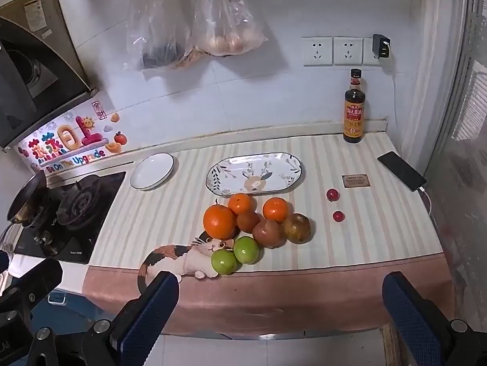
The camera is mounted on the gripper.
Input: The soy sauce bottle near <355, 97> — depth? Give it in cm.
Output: 65 cm, roughly.
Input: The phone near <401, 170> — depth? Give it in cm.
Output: 66 cm, roughly.
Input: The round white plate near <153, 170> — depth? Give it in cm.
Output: 79 cm, roughly.
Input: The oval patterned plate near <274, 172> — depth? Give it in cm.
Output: 71 cm, roughly.
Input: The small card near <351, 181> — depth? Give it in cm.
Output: 67 cm, roughly.
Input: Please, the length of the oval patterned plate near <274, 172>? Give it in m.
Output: Around 0.28 m, longest side.
